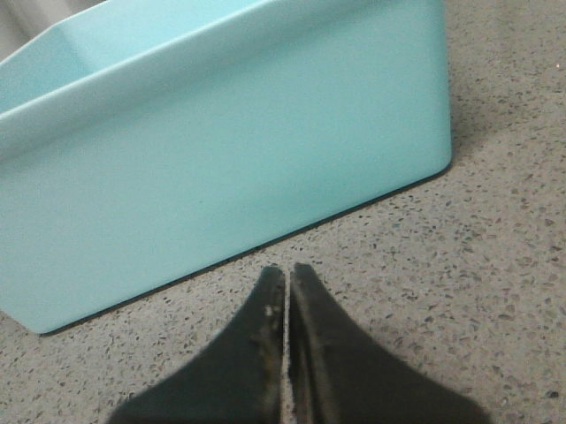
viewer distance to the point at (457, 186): 0.20 meters
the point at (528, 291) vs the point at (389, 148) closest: The point at (528, 291)
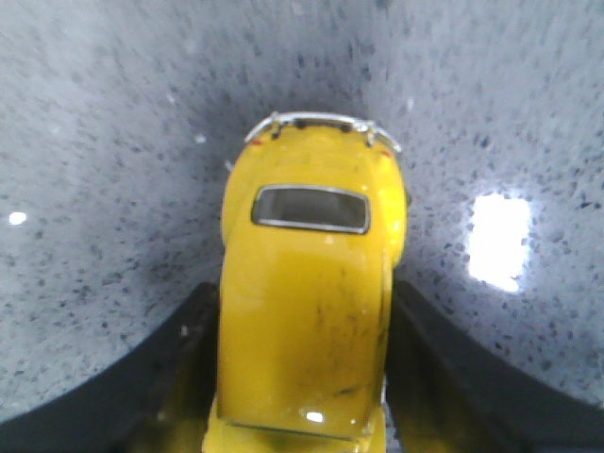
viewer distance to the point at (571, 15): 0.12 meters
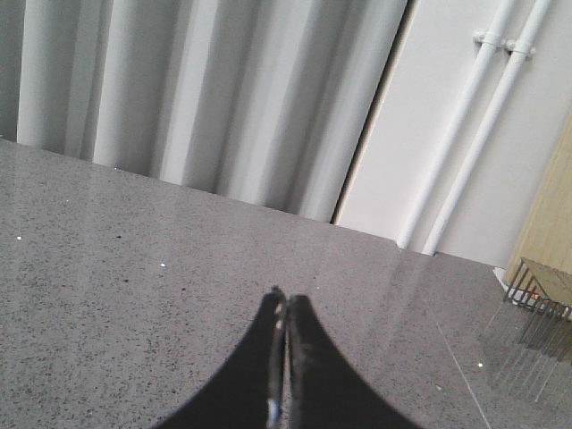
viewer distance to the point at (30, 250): 0.47 meters
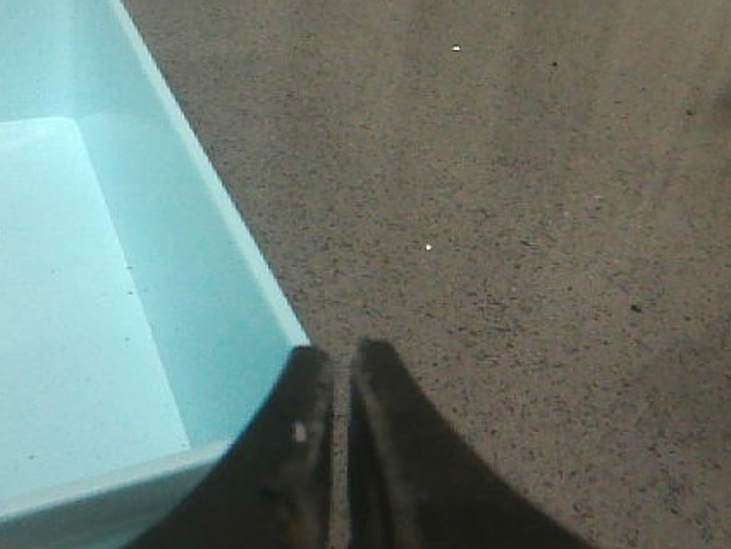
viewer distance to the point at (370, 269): 0.37 meters
